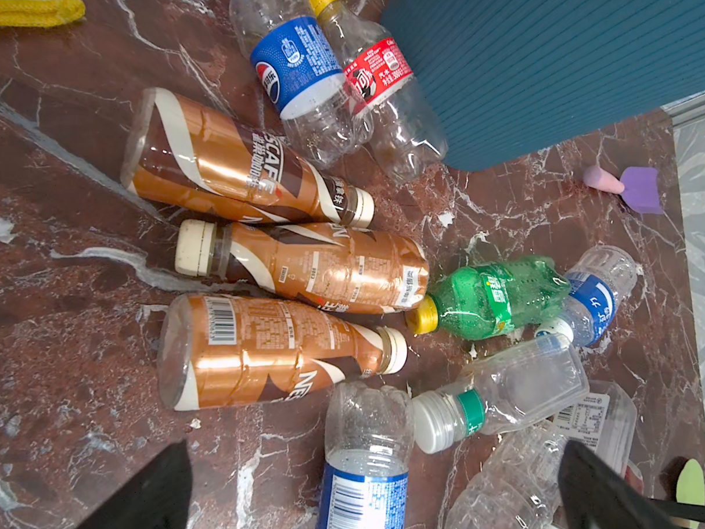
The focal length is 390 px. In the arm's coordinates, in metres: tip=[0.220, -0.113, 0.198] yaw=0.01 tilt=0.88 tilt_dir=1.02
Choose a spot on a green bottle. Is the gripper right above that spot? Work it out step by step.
Green bottle: pixel (490, 299)
Spot straight below the gripper: (225, 406)
Gap right in the image ≈ 0.209 m
Gap up in the image ≈ 0.065 m
Image right, in the arm's axes = (cos(yaw), sin(yaw)) = (cos(0.01), sin(0.01)) = (1.000, 0.010)
Image up, in the arm's axes = (-sin(yaw), cos(yaw)) = (-0.010, 1.000)
Move = gap right · image right + gap up · image up = 0.209 · (1.000, 0.010) + 0.065 · (-0.010, 1.000) = (0.208, 0.067) m
New position = tip + move = (0.220, -0.113) + (0.208, 0.067) = (0.428, -0.046) m
Length of the move = √(0.208² + 0.067²) = 0.219 m
Lined up (within 0.02 m)? 0.219 ≥ 0.02, so no
